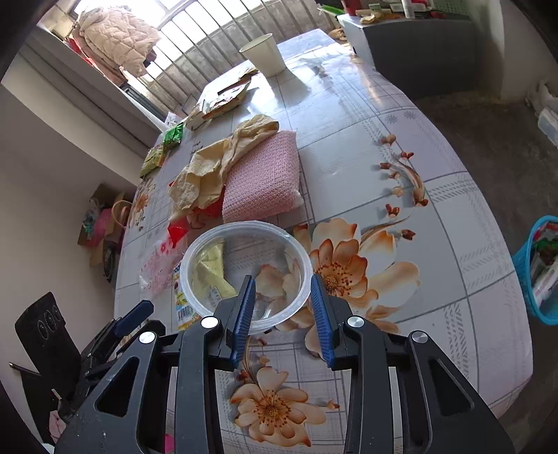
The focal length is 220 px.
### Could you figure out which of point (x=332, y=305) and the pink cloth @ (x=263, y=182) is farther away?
The pink cloth @ (x=263, y=182) is further away.

